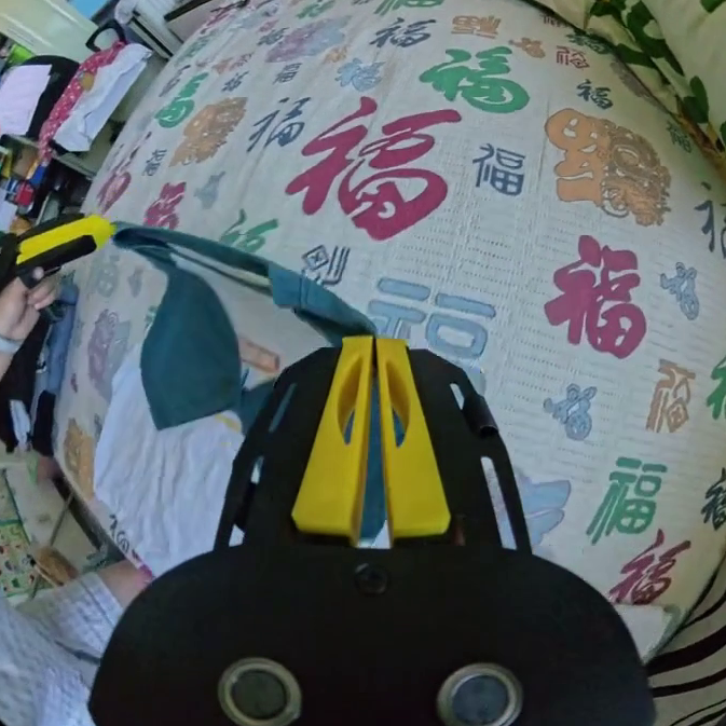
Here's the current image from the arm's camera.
### In this image, which is closer: pixel (156, 544) or pixel (447, 138)?
Pixel (447, 138)

### Camera-wise, pixel (149, 501) or pixel (471, 520), which is closer?
Pixel (471, 520)

### How far is pixel (268, 173) away from pixel (149, 501), in inches?
18.9 inches

### distance from pixel (447, 138) to pixel (290, 179), in inches?
7.2 inches

### For the log: distance between pixel (305, 238) and pixel (156, 544), in inches?
19.1 inches

### Depth to pixel (305, 238), please. Report lengths in inches.
11.6 inches

### Along the viewing direction, how far away is pixel (290, 179), in inches?
12.1 inches

### How far into the scene is pixel (268, 173), counting from the camera, in inches?
12.5 inches

